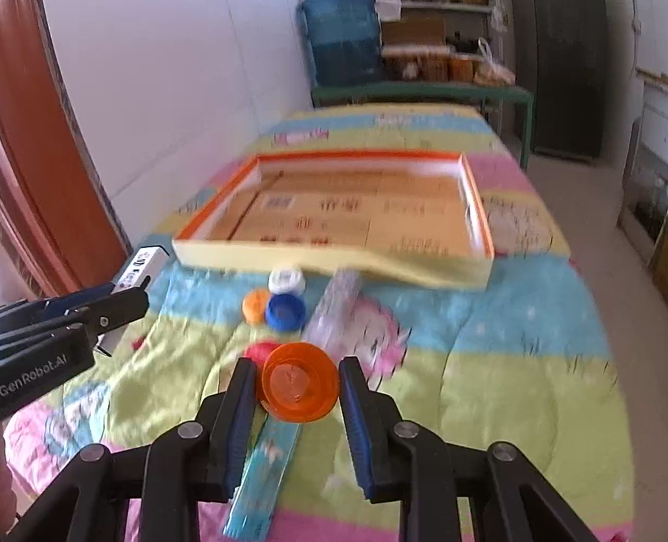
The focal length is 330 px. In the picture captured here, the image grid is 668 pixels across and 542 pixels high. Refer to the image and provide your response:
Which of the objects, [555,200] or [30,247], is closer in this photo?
[30,247]

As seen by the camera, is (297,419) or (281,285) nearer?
(297,419)

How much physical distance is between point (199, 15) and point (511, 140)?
223.5 centimetres

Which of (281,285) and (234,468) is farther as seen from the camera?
(281,285)

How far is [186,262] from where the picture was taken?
0.318 meters

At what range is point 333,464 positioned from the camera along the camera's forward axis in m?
0.166

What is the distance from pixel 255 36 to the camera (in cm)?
63.4

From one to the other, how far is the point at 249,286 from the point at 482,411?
0.215 m

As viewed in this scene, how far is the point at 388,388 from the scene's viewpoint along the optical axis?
0.201 meters

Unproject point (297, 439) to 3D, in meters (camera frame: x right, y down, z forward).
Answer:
(-0.020, 0.101, 0.178)

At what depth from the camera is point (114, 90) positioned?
0.296 m

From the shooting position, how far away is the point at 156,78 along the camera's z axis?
0.364 meters

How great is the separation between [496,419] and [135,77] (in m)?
0.524

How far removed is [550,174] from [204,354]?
2005mm

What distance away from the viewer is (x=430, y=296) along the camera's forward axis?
25.8 centimetres

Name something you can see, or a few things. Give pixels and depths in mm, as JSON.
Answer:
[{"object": "colourful cartoon quilt", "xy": [491, 379], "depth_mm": 195}, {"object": "orange cap", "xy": [300, 382], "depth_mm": 114}, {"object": "teal box", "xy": [264, 470], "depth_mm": 156}]

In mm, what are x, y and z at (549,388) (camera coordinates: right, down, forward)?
(150, 77, 181)

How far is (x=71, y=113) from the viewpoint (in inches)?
9.64
